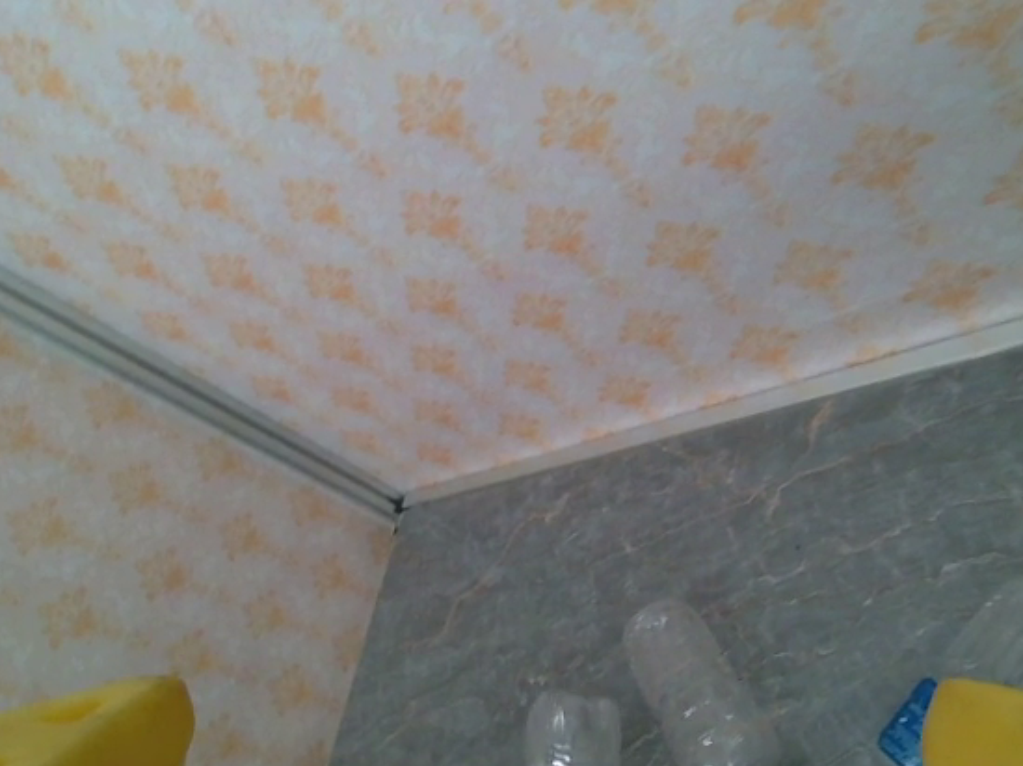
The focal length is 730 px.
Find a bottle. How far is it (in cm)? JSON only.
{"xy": [722, 739], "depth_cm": 44.1}
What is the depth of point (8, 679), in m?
0.648
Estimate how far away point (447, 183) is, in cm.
51.8
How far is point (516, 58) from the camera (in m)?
0.428
